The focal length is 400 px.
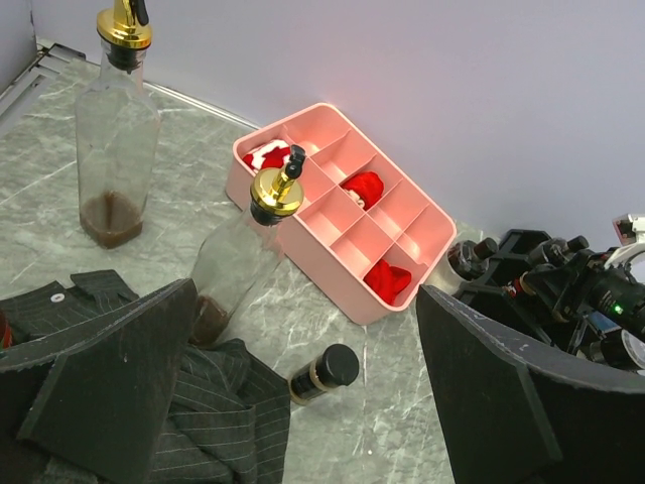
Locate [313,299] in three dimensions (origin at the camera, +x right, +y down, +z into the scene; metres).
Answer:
(-0.010, 0.076, 0.540)

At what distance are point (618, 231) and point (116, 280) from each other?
0.63 m

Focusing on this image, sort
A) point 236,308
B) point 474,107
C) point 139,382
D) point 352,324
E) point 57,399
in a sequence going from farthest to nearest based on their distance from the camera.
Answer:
point 474,107
point 352,324
point 236,308
point 139,382
point 57,399

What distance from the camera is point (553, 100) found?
0.59m

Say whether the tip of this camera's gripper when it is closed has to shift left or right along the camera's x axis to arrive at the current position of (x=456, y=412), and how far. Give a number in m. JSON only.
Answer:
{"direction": "right", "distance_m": 0.042}

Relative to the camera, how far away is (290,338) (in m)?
0.49

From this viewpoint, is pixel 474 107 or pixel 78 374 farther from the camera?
pixel 474 107

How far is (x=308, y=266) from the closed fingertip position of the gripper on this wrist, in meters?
0.39

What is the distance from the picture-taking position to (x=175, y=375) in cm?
13.2

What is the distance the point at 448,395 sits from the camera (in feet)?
0.36

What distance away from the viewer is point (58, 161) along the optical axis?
48.0 cm

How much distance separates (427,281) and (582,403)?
1.855ft

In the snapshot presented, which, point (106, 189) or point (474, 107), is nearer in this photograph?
point (106, 189)

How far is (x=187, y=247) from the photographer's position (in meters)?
0.50

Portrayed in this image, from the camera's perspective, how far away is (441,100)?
2.009 feet

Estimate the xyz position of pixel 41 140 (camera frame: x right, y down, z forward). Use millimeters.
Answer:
(-347, -129, 485)

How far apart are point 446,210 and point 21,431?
784 mm

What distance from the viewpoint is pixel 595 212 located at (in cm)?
75.5

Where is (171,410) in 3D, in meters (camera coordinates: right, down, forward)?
(-0.117, 0.130, 0.307)

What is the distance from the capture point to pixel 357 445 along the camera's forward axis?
1.514ft

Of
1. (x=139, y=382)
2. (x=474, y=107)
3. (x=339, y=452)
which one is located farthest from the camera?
(x=474, y=107)

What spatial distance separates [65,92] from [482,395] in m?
0.64

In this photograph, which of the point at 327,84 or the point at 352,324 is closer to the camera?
the point at 352,324

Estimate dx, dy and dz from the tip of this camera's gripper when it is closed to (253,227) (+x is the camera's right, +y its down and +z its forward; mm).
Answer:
(-42, -30, 129)

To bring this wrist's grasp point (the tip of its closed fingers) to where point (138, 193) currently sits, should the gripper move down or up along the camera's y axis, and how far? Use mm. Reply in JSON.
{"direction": "up", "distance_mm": 70}

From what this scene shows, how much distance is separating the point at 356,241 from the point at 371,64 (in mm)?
265

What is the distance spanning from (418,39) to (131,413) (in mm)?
583
